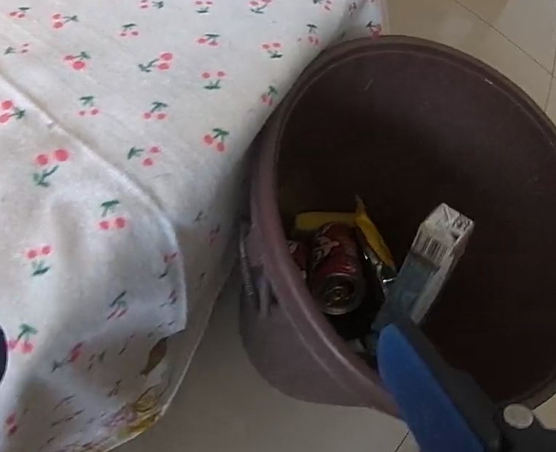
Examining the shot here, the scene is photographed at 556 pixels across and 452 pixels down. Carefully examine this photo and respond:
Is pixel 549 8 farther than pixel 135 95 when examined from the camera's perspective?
Yes

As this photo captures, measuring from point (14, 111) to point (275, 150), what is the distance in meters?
0.131

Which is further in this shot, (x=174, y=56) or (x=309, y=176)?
(x=309, y=176)

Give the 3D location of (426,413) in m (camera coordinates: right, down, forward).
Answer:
(0.034, 0.041, 0.088)

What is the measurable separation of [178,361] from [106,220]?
0.184 meters

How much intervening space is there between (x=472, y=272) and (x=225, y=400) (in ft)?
0.920

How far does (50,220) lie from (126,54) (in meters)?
0.098

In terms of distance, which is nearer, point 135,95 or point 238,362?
point 135,95

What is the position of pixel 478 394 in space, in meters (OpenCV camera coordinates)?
(0.043, 0.035, 0.082)

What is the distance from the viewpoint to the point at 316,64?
25.8cm

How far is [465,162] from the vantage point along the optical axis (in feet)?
1.206

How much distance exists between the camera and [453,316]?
0.427 metres

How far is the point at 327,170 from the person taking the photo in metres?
0.412

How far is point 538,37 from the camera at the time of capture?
892 mm

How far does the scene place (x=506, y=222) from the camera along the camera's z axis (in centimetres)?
35.7

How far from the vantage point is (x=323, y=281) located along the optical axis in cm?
39.1

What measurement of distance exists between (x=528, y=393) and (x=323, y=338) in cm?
13.3

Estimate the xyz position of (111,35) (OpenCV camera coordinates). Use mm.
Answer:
(-85, -101, 207)

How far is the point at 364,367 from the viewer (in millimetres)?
191

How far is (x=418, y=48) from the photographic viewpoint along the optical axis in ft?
0.973

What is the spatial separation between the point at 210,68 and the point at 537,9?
1192mm

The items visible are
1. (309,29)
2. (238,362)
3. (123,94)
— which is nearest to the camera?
(123,94)

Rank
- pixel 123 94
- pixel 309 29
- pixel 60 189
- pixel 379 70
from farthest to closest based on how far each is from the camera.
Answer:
pixel 379 70 > pixel 309 29 > pixel 123 94 > pixel 60 189
